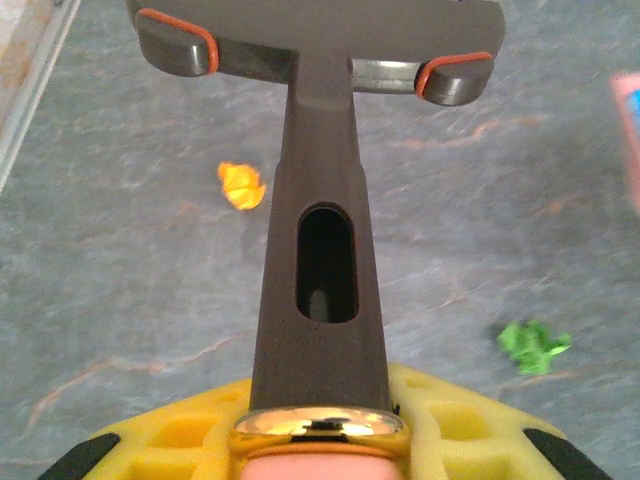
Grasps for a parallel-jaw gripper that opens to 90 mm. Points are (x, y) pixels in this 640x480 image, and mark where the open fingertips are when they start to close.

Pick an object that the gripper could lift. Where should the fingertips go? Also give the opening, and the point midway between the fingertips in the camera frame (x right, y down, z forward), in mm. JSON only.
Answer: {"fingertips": [[523, 310], [528, 384]], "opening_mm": 68, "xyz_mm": [200, 101, 370]}

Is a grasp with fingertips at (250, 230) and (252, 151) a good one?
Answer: Yes

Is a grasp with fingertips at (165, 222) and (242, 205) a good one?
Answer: No

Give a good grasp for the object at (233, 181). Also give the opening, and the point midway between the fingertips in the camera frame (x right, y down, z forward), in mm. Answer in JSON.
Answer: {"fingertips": [[215, 196], [273, 181]], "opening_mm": 58, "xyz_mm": [-69, -51, 384]}

